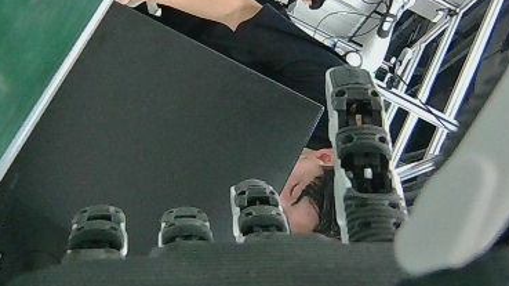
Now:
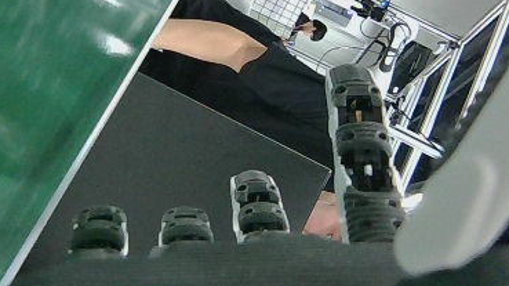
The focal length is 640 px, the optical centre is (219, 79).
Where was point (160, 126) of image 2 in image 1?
[152, 61]
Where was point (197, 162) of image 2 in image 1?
[188, 97]
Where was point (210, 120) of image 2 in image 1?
[201, 56]
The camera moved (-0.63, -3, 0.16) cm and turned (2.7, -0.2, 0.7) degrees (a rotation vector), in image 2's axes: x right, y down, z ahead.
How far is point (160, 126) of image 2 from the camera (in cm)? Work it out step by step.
In image 1: (152, 61)
Lens distortion: small
With the camera's turn undone = (152, 61) rotated by (-2.7, 0.2, -0.7) degrees = (154, 92)
Shift in y = 92 - 126 = -34 px
Pixels from centre = 92 - 79 = 13 px
Depth = (focal length · move down - pixels from centre · move ahead) / shift = (640 · (-3) - 13 · 0.16) / (-34) = (-1920 - 2.08) / (-34) = -1922.08 / (-34) = 56.5 cm
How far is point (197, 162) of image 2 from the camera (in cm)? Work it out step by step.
In image 1: (188, 97)
Lens distortion: small
With the camera's turn undone = (188, 97) rotated by (-2.7, 0.2, -0.7) degrees = (191, 128)
Shift in y = 128 - 162 = -34 px
Pixels from centre = 128 - 79 = 49 px
Depth = (focal length · move down - pixels from centre · move ahead) / shift = (640 · (-3) - 49 · 0.16) / (-34) = (-1920 - 7.84) / (-34) = -1927.84 / (-34) = 56.7 cm
